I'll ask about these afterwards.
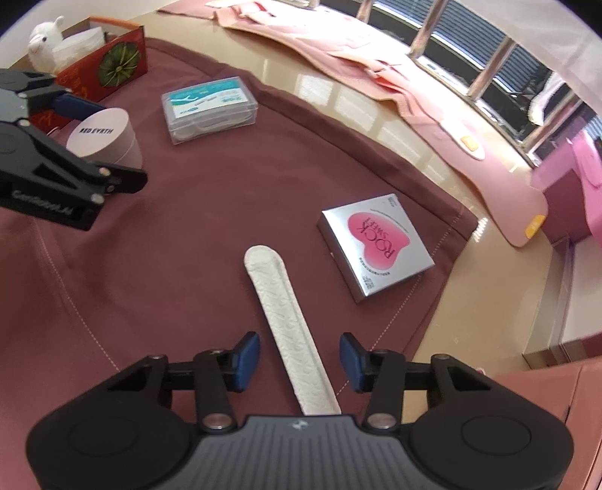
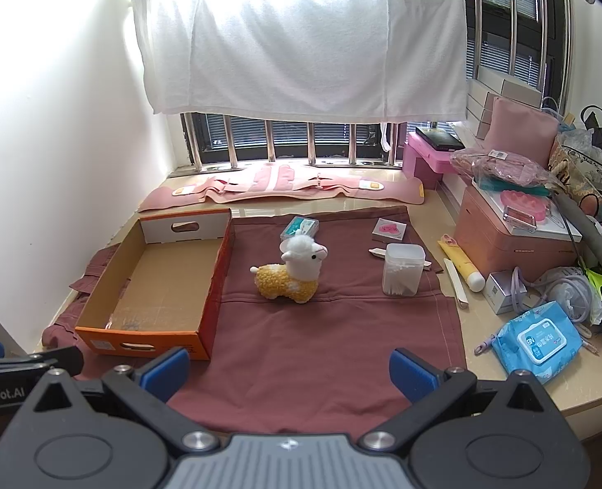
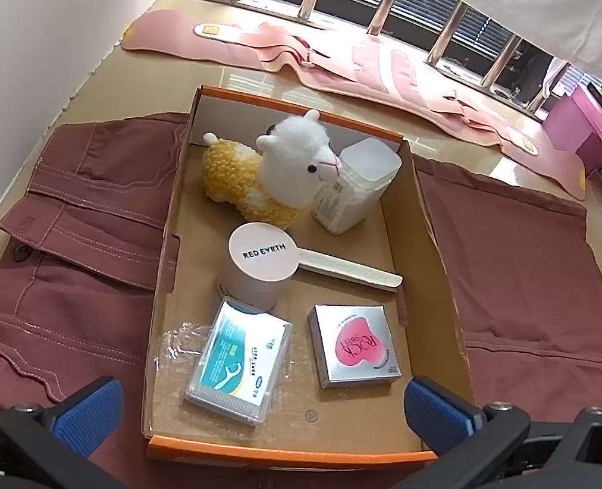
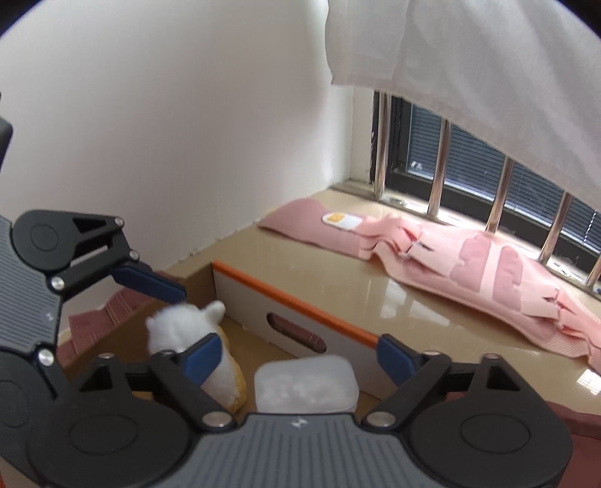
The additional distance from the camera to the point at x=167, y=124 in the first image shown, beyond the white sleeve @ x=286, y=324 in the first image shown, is two inches.
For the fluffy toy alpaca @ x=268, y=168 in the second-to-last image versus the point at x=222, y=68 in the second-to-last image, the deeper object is the point at x=222, y=68 in the second-to-last image.
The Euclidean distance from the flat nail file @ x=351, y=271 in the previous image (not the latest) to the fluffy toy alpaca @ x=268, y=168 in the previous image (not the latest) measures five inches.
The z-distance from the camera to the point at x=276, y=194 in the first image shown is eight inches.
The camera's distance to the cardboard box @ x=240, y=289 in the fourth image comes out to eleven inches.
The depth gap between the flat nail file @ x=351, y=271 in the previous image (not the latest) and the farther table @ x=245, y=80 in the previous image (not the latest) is seven inches.
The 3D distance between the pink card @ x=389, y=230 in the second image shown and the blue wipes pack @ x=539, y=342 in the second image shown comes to fifteen inches.
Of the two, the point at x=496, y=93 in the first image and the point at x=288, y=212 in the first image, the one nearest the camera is the point at x=288, y=212 in the first image.
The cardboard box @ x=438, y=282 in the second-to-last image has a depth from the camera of fourteen inches.
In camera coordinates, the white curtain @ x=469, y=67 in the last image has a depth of eleven inches.
